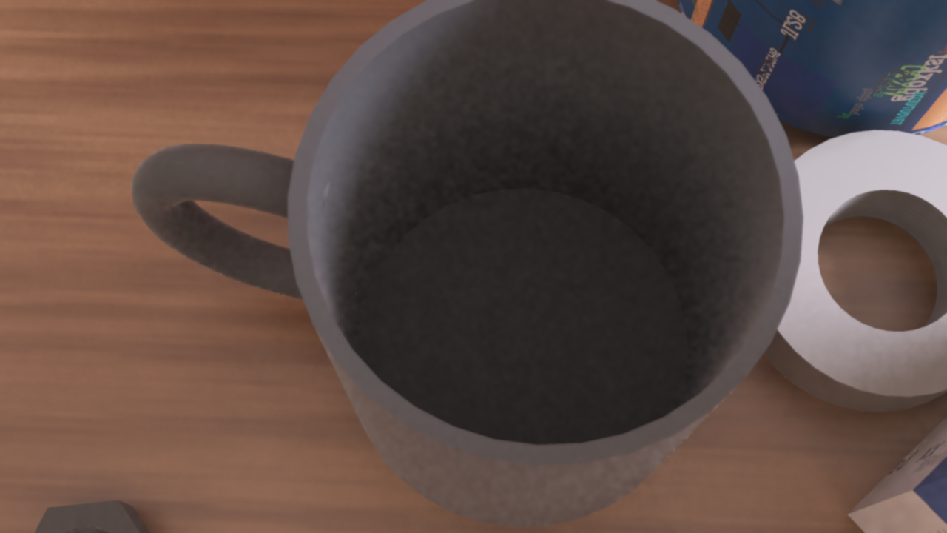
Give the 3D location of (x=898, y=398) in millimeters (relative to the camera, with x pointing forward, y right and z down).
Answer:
(286, 90, 28)

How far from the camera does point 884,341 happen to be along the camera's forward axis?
287mm

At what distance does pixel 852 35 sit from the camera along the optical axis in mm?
267

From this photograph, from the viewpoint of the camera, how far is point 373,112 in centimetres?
23.4

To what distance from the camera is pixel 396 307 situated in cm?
30.4

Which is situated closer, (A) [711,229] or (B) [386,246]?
(A) [711,229]

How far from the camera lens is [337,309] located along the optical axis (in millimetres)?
254

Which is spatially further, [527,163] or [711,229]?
[527,163]

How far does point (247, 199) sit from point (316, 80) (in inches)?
4.10

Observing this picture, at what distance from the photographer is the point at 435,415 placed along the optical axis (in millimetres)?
297

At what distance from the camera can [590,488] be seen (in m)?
0.237

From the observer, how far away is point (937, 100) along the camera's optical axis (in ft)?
0.960

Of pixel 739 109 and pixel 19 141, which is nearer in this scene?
pixel 739 109

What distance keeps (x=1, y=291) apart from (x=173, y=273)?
0.129 ft

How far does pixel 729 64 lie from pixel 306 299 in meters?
0.077

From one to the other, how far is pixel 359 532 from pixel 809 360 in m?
0.104

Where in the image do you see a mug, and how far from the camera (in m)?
[519,242], 0.308 m

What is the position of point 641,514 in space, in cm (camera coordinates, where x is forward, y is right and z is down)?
(29.6, 3.7, 5.4)
